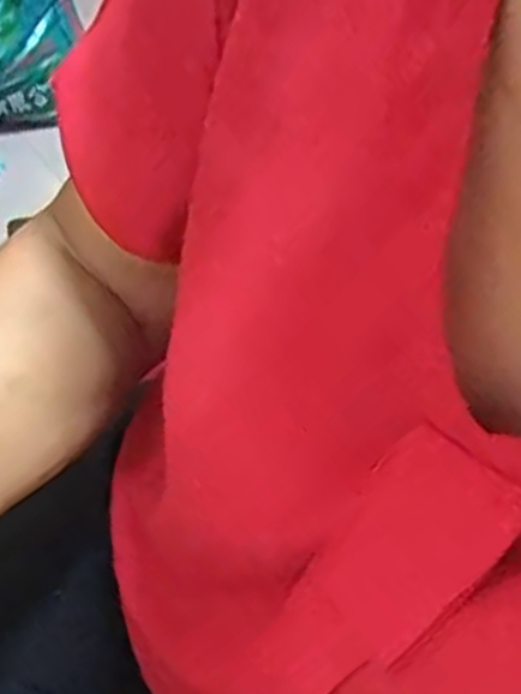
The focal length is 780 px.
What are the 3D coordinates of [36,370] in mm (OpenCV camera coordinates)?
(-86, 10, 298)

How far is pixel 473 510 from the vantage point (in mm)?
187

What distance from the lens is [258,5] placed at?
0.22 m

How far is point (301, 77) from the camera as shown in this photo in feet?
0.69

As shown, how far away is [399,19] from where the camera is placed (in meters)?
0.19

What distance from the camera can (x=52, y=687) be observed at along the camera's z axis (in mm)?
383

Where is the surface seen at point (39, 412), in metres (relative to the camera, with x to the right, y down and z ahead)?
(-0.085, 0.026, 0.294)

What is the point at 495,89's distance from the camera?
0.17m

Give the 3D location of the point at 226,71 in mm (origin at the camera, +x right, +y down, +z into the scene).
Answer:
(-10, -69, 227)

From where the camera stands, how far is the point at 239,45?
0.730ft

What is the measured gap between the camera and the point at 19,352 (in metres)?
0.29

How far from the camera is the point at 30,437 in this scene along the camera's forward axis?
0.29 m
